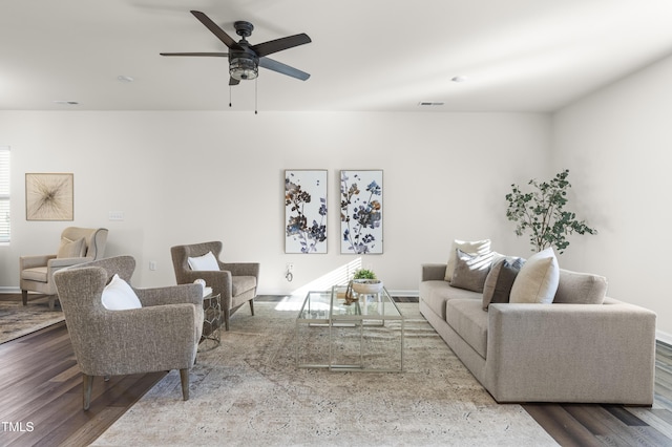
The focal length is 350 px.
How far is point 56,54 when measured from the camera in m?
3.26

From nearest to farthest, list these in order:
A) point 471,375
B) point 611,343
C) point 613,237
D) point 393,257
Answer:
point 611,343
point 471,375
point 613,237
point 393,257

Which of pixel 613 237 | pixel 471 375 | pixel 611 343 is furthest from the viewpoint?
pixel 613 237

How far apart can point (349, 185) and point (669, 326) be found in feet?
12.0

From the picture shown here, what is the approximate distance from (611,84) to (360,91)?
2810mm

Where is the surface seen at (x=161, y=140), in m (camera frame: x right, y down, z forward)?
(-2.53, -1.21, 5.07)

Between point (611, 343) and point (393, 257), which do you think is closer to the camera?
point (611, 343)

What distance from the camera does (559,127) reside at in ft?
16.1

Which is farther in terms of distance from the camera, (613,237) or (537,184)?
(537,184)

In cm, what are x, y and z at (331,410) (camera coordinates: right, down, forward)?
(-3, 106, 199)

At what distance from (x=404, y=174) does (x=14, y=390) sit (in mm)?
4506

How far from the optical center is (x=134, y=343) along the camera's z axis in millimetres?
2002

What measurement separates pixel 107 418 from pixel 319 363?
52.7 inches

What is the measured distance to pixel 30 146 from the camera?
16.5 feet

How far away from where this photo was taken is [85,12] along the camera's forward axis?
256 cm

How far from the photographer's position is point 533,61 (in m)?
3.34

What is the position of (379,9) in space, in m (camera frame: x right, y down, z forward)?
(0.32, -1.55, 2.54)

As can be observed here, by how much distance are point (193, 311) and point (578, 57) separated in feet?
12.8

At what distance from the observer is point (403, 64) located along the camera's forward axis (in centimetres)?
345

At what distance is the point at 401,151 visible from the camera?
505 centimetres

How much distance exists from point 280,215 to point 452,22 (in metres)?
3.23

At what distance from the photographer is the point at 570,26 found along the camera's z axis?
107 inches

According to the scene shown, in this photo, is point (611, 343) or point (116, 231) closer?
point (611, 343)
